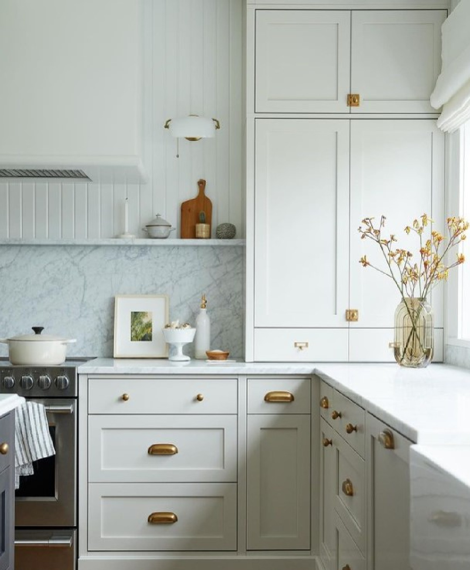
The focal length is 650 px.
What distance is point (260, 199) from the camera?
312cm

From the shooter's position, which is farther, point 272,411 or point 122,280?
point 122,280

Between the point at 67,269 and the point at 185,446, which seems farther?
the point at 67,269

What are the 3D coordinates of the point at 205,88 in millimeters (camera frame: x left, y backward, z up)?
(160, -3506, 1055)

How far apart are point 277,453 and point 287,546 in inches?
16.2

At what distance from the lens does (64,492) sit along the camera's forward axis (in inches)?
112

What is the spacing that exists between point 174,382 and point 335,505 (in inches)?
34.3

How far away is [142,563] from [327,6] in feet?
8.84

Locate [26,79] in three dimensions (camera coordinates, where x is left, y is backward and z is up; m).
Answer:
(0.95, -2.98, 0.93)

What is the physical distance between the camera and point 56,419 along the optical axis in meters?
2.85

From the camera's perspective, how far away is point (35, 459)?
2.65 metres

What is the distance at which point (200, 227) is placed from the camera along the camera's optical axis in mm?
3395

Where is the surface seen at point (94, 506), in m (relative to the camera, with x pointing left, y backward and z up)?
(0.62, -2.87, -0.97)

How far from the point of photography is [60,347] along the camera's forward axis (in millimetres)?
3012

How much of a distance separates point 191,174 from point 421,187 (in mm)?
1194

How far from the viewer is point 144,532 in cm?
289

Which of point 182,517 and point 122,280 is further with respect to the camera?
point 122,280

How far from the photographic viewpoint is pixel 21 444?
2.65m

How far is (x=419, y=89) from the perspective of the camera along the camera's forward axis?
3.12m

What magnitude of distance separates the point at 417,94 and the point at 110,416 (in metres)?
2.08

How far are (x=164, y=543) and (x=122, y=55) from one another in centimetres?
221
